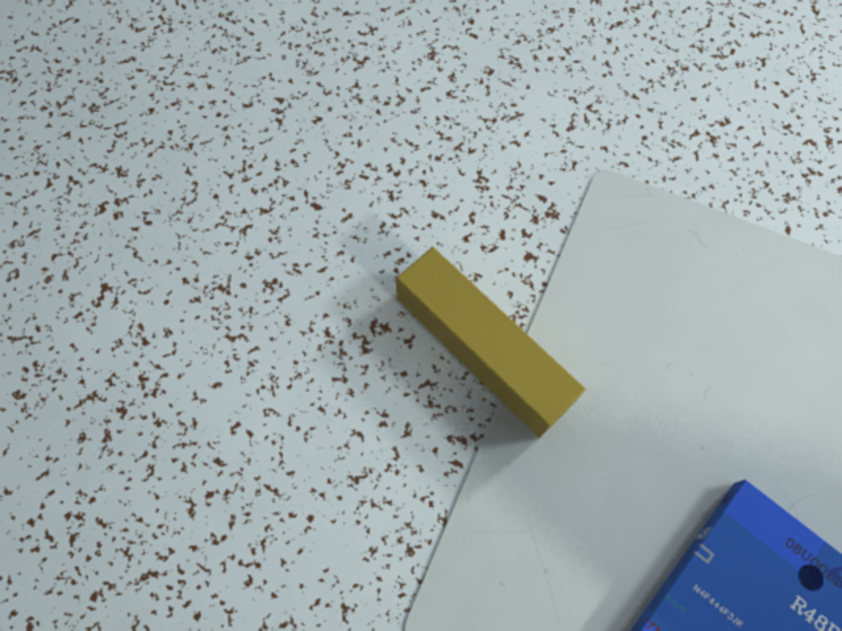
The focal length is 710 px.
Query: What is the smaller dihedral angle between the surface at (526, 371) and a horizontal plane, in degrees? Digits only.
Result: 0
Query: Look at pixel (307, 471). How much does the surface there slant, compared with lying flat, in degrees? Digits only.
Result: 0
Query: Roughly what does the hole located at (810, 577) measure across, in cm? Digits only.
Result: 1
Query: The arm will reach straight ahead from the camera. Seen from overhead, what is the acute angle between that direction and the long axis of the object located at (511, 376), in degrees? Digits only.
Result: 44
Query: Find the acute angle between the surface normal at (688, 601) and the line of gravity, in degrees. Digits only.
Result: 0
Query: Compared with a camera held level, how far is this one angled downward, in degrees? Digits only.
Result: 69
